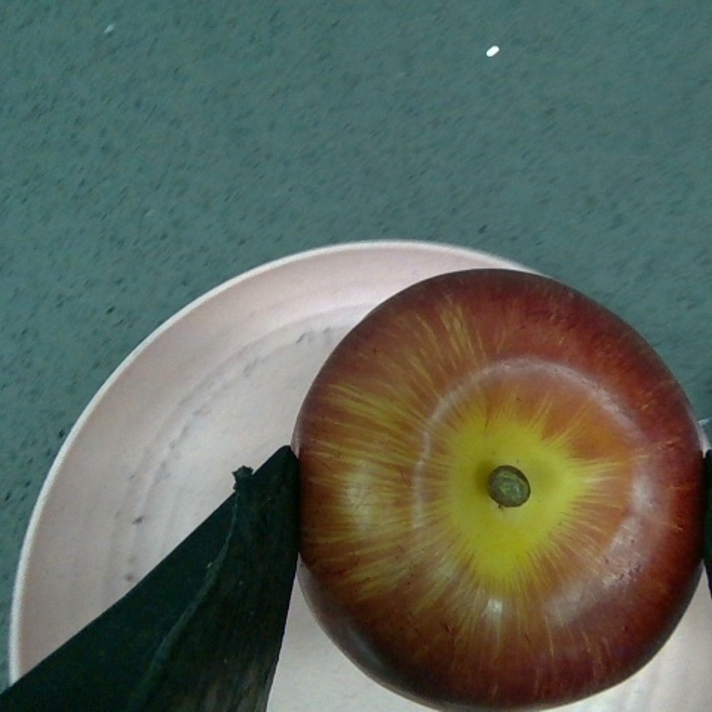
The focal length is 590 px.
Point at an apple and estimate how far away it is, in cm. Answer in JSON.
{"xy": [500, 448], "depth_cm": 9.1}
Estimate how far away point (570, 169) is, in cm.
28.3
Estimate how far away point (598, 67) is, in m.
0.312
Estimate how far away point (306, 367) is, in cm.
21.7
